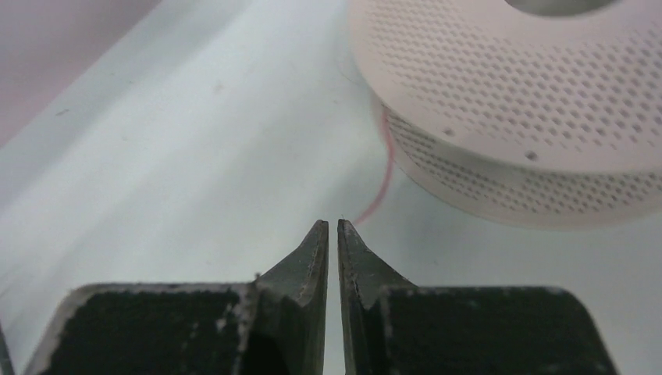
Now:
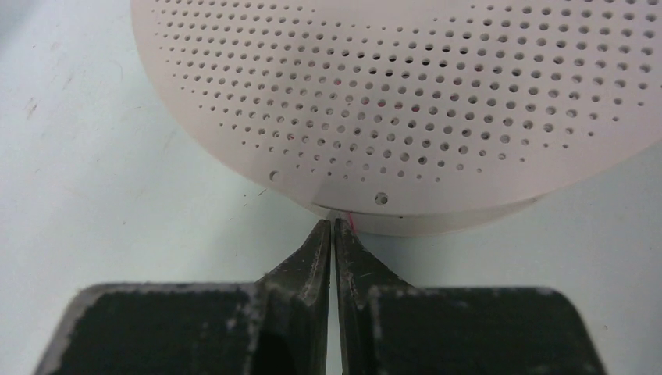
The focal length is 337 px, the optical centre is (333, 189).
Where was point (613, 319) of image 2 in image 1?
out of view
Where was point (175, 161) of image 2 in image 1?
[329, 137]
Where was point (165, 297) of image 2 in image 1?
on the gripper
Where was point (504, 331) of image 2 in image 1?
on the gripper
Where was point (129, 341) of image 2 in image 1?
on the gripper
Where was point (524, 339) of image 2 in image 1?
on the gripper
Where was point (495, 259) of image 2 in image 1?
[612, 247]
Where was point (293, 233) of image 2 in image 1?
[425, 202]
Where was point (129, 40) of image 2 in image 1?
[302, 48]
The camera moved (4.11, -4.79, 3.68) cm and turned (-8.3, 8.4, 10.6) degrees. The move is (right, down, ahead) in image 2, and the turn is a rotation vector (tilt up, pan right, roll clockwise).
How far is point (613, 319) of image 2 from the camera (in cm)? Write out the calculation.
In image 1: out of view, so can't triangulate
Depth ≈ 12.4 cm
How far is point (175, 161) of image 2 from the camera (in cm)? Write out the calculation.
In image 1: (329, 137)
Lens distortion: small
Without the rotation = (329, 137) rotated by (8.3, -8.4, -10.6) degrees = (264, 91)
Parallax in x = 264 − 175 = 89 px
Pixels from centre = 264 − 333 = -69 px
Depth = (focal length × move right − pixels from centre × move ahead) / parallax = (337 × 4.11 − (-69) × 3.68) / 89 = (1385.07 − (-253.92)) / 89 = 1638.99 / 89 = 18.4 cm
